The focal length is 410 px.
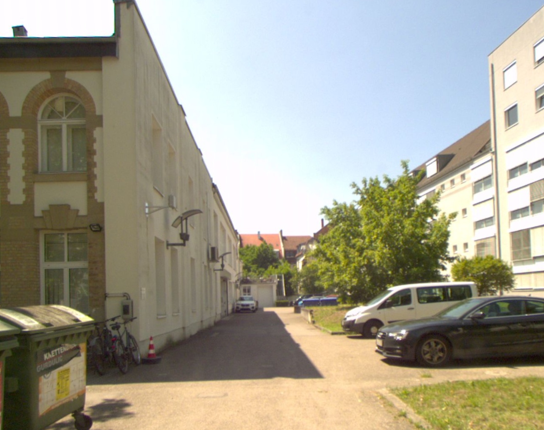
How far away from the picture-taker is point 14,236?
10005 millimetres

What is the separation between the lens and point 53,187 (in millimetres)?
10324

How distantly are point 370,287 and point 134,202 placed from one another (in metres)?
15.5

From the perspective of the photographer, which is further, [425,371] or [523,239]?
[523,239]

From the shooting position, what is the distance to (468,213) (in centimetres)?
3681

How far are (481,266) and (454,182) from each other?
47.8 feet

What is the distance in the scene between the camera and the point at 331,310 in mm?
24242

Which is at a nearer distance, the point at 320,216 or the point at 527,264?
the point at 320,216

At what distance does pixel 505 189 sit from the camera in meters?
32.4

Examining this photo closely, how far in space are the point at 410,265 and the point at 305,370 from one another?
1560 cm

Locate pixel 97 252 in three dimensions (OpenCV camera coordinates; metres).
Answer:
(-4.23, 0.94, 10.01)

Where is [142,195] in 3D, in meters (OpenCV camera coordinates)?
(-3.29, -0.43, 10.74)

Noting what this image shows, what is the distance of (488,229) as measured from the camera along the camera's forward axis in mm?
34022

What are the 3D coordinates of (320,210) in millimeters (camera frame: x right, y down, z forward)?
(2939, -99, 25427)

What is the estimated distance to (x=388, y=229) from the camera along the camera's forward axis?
2151 centimetres

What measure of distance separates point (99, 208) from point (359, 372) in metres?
7.15

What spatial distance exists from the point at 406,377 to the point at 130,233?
22.8 feet

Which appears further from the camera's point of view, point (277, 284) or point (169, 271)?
point (277, 284)

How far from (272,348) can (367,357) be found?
349cm

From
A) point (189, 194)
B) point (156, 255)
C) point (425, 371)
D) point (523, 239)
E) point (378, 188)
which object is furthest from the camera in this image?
point (523, 239)

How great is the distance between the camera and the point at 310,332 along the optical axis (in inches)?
720

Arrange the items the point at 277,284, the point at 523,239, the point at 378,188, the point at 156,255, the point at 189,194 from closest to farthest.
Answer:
the point at 156,255 < the point at 189,194 < the point at 378,188 < the point at 523,239 < the point at 277,284

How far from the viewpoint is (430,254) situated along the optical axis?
21.3 metres
